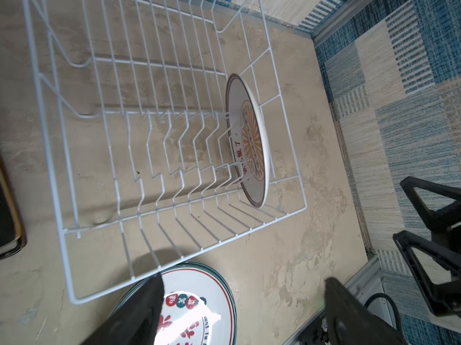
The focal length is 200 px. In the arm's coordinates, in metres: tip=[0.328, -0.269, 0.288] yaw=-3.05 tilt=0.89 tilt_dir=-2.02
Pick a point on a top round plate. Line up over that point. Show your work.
Top round plate: pixel (197, 322)
Going straight down, the gripper lands at: (147, 251)
Gap right in the image ~ 0.084 m
Gap up in the image ~ -0.106 m
Image right, in the arm's axes = (cos(yaw), sin(yaw)) = (cos(-3.05), sin(-3.05)) = (-0.996, -0.091)
Image up, in the arm's axes = (-sin(yaw), cos(yaw)) = (0.091, -0.996)
Move = gap right * image right + gap up * image up = 0.084 * (-0.996, -0.091) + (-0.106) * (0.091, -0.996) = (-0.093, 0.098) m
New position = tip + move = (0.328, -0.269) + (-0.093, 0.098) = (0.235, -0.171) m
Length of the move = sqrt((-0.093)**2 + 0.098**2) = 0.135 m
Lined up before moving (within 0.02 m)? 0.135 >= 0.02, so no
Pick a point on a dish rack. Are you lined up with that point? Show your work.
Dish rack: pixel (133, 115)
Going straight down, the gripper lands at: (147, 251)
Gap right in the image ~ -0.046 m
Gap up in the image ~ 0.201 m
Image right, in the arm's axes = (cos(yaw), sin(yaw)) = (cos(-3.05), sin(-3.05)) = (-0.996, -0.091)
Image up, in the arm's axes = (-sin(yaw), cos(yaw)) = (0.091, -0.996)
Move = gap right * image right + gap up * image up = -0.046 * (-0.996, -0.091) + 0.201 * (0.091, -0.996) = (0.064, -0.196) m
New position = tip + move = (0.328, -0.269) + (0.064, -0.196) = (0.392, -0.465) m
Length of the move = sqrt(0.064**2 + (-0.196)**2) = 0.206 m
Lined up (within 0.02 m)? 0.206 >= 0.02, so no
